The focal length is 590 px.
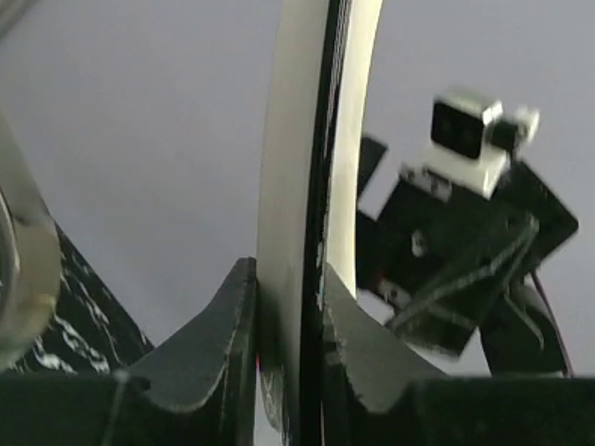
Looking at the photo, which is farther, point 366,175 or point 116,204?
point 116,204

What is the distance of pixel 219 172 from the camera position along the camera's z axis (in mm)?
851

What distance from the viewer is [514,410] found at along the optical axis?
0.034 metres

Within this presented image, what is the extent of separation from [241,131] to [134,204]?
0.668ft

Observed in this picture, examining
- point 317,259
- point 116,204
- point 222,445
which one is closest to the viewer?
point 222,445

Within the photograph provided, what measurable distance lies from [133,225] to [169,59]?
0.256m

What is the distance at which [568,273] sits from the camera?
0.785 metres

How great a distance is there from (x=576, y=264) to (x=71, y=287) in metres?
0.692

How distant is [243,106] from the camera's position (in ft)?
2.695

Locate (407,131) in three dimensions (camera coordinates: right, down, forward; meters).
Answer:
(0.147, -0.122, 0.781)

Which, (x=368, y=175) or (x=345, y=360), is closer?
(x=345, y=360)

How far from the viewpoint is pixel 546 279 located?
793mm

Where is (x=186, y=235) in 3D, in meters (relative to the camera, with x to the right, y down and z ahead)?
(-0.167, 0.018, 0.883)

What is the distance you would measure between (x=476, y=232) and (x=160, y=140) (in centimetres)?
58.8

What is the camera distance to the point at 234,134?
83.4cm

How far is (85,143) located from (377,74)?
1.474 feet

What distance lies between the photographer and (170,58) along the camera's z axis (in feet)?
2.711

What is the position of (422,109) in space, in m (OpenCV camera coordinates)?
(0.165, -0.151, 0.770)

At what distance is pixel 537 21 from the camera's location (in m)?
0.719

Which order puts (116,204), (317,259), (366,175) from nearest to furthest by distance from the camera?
(317,259) → (366,175) → (116,204)

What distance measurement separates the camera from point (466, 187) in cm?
40.0

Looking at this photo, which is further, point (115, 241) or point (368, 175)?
point (115, 241)

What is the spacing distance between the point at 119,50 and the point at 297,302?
818mm
